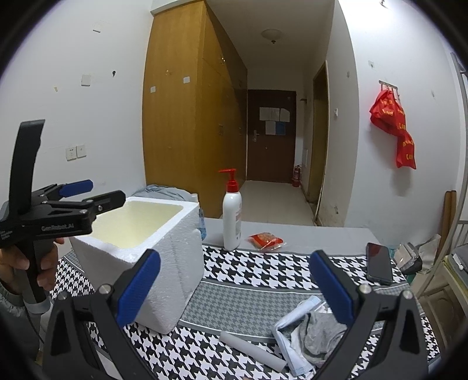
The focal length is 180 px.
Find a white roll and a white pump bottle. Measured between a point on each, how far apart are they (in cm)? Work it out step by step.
White roll: at (253, 349), depth ≈ 18.2 cm
White pump bottle: at (232, 216), depth ≈ 41.1 cm
Difference in the image plane ≈ 17.1 cm
Depth difference = 41.1 - 18.2 = 22.9 cm
Straight-line distance = √(difference in the image plane² + depth difference²) = √(17.1² + 22.9²) = 28.6 cm
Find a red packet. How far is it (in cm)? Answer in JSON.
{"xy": [265, 240], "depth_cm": 44.6}
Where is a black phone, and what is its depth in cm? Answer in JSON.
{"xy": [379, 263], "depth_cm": 32.2}
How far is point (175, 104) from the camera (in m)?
1.339
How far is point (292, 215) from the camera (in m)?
2.371
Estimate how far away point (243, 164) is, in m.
3.644
